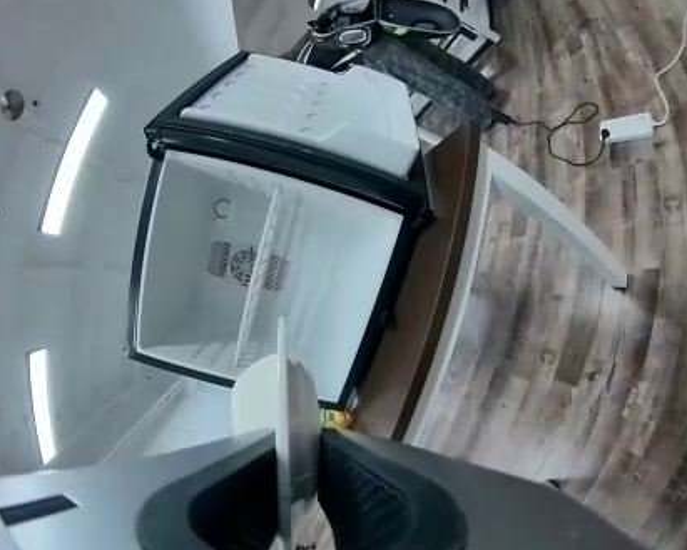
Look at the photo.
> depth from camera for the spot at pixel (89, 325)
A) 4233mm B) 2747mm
B)
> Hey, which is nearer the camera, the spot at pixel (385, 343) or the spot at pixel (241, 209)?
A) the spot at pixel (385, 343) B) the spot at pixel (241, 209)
A)
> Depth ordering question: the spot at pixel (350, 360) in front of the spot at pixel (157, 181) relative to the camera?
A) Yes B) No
B)
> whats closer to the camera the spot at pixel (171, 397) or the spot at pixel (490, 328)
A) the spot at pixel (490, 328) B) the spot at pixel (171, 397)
A)
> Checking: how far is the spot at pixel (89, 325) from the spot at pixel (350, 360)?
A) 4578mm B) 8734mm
A)
